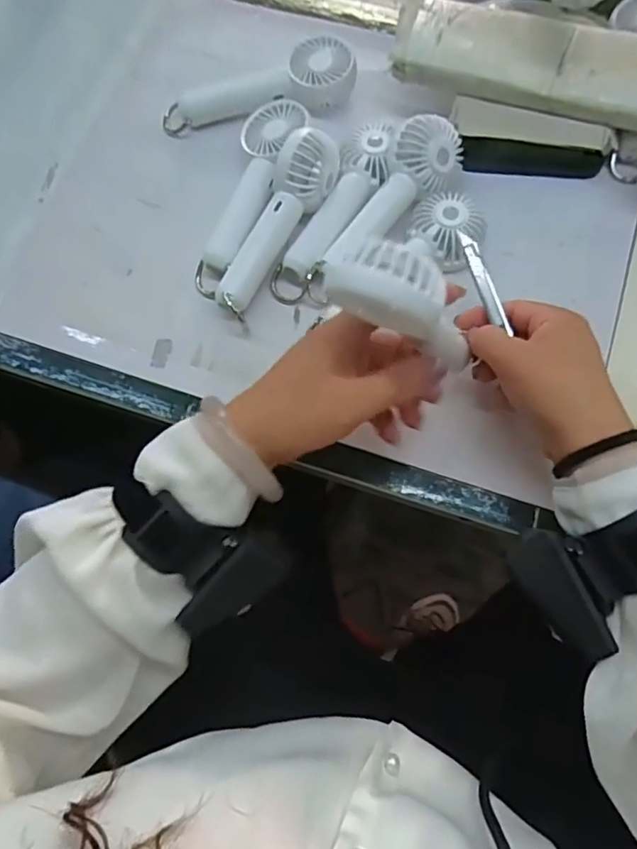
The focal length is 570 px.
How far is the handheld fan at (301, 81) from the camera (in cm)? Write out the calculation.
Edges: (168, 109), (356, 77)
Physical size ≈ 16.1 cm
Size in pixels = √((356 - 168)² + (109 - 77)²) = 191 px
Distance = focal length × physical size / size in pixels = 570 × 16.1 / 191 = 48.0 cm
